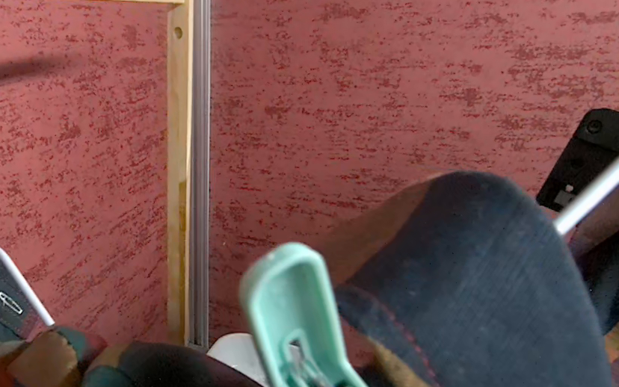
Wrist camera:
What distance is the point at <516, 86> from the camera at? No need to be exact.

83 cm

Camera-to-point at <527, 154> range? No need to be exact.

85 cm

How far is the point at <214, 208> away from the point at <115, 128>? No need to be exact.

33 cm

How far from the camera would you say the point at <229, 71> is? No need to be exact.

91 cm

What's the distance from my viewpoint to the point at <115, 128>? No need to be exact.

67 cm

